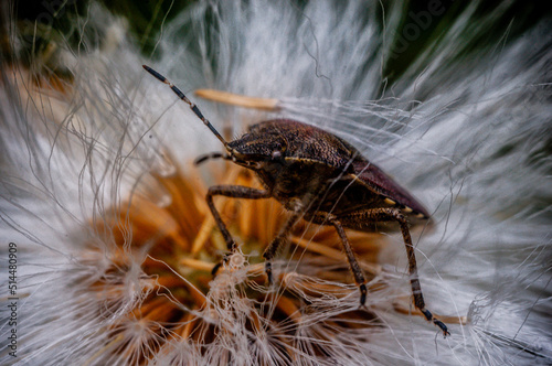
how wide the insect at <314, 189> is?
0.3 inches
